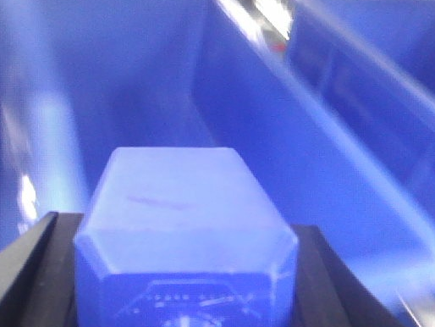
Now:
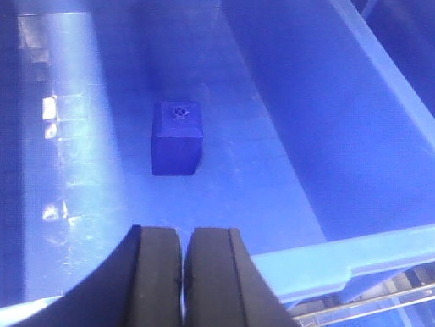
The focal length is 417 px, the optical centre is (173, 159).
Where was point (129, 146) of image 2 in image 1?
hidden
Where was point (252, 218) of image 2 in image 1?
hidden
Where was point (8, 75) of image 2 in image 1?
out of view
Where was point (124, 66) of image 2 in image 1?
[101, 147]
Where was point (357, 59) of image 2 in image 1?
[309, 128]
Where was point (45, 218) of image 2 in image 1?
hidden
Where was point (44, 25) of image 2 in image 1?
[25, 112]
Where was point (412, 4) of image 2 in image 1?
[356, 87]
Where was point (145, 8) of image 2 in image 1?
[121, 98]
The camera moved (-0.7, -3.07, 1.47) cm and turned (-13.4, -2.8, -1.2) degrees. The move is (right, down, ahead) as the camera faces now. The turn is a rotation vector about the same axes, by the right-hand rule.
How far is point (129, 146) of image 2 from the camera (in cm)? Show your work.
In image 1: hidden, so can't triangulate
Depth ~ 45.9 cm
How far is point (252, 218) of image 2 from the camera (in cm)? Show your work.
In image 1: hidden, so can't triangulate
Depth ~ 41.9 cm
